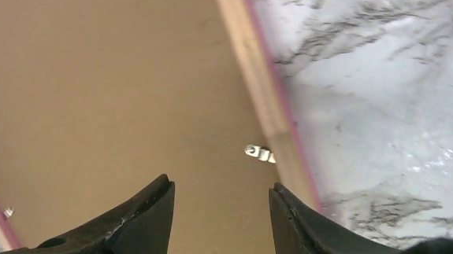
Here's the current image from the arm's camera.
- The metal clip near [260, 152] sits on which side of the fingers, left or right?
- right
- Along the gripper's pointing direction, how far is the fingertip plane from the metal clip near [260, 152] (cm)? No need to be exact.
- 6 cm
